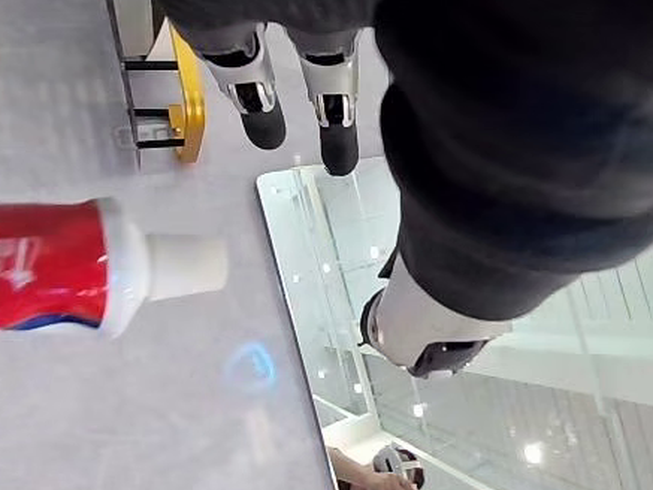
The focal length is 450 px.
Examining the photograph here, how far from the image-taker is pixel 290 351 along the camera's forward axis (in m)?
0.421

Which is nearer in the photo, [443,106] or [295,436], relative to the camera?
[443,106]

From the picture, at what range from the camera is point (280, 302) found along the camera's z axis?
42.5 centimetres

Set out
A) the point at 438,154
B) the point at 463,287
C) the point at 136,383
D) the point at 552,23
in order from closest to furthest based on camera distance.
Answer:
the point at 552,23 → the point at 438,154 → the point at 463,287 → the point at 136,383

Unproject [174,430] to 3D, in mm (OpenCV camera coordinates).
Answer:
(-117, 146, 386)

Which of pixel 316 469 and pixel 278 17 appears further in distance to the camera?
pixel 316 469

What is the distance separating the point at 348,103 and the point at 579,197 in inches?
5.05

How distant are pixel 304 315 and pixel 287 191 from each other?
0.387ft

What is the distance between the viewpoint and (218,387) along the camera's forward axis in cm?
40.0

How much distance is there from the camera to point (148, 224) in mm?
405

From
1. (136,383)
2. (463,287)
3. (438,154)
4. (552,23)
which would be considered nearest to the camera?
(552,23)

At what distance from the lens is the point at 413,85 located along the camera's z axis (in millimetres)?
80

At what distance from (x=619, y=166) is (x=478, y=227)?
0.099 ft

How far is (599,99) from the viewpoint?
0.063 m

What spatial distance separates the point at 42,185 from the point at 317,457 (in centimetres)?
31.6

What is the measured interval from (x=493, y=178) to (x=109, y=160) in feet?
1.272

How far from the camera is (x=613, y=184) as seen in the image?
0.244ft

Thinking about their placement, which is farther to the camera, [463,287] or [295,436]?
[295,436]

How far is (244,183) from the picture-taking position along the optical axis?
43.3cm

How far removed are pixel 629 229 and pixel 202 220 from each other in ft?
1.215

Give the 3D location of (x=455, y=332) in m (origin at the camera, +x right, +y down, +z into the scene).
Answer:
(0.046, 0.031, 0.157)

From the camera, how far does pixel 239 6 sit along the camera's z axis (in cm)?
10.2

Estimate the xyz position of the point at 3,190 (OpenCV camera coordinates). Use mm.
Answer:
(-238, -42, 379)
